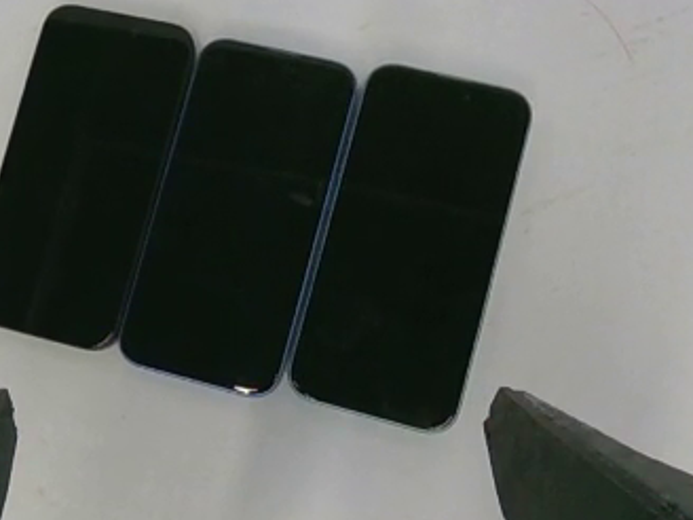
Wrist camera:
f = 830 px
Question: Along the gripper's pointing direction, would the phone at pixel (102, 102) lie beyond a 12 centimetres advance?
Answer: Yep.

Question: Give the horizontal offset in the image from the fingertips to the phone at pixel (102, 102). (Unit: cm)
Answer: 6.6 to the left

